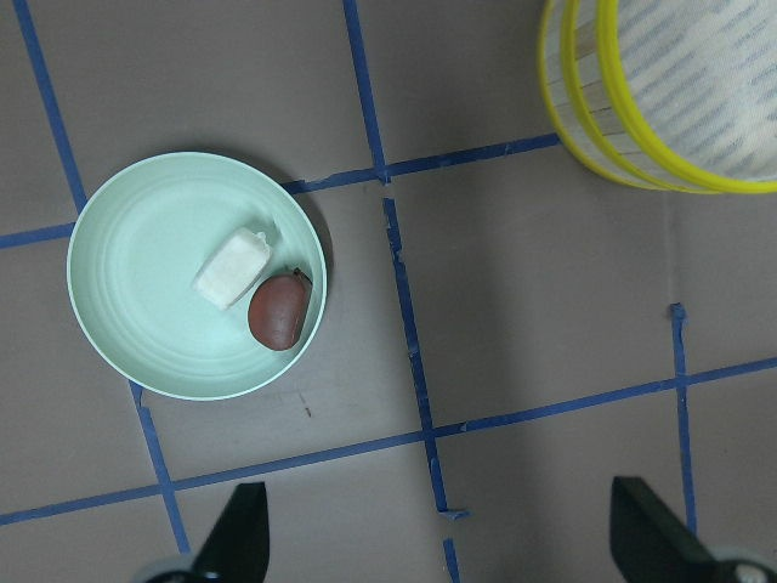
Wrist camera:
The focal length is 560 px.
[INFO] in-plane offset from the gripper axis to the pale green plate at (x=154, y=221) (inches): left 8.1, up 3.2
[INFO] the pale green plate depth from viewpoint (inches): 17.8
